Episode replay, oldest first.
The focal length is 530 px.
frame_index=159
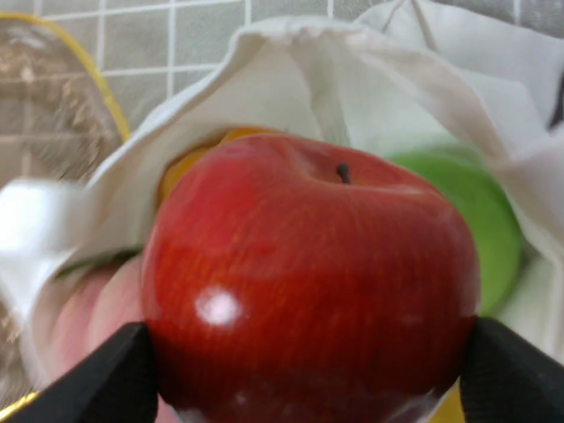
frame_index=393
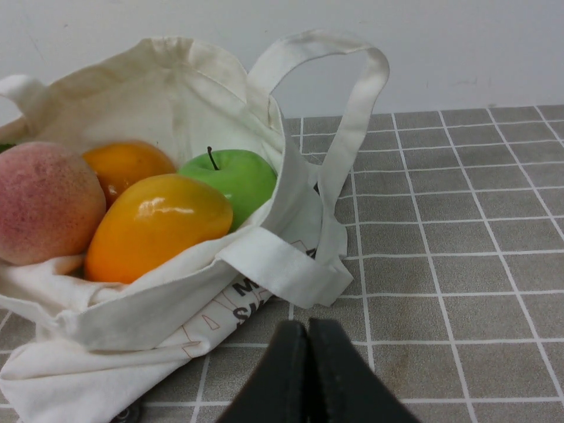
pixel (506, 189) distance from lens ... 17 inches
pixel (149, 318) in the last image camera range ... 11 inches
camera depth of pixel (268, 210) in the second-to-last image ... 4 inches
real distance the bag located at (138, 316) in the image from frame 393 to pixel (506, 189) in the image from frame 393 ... 12 inches
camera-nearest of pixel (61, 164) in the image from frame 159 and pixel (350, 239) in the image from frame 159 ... pixel (350, 239) in the image from frame 159
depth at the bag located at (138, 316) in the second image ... 10 inches
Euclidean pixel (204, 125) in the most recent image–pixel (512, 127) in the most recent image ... 12 inches
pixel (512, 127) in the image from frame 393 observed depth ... 20 inches
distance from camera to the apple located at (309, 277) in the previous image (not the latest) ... 3 inches
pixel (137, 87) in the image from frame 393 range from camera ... 15 inches
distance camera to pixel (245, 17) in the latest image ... 20 inches
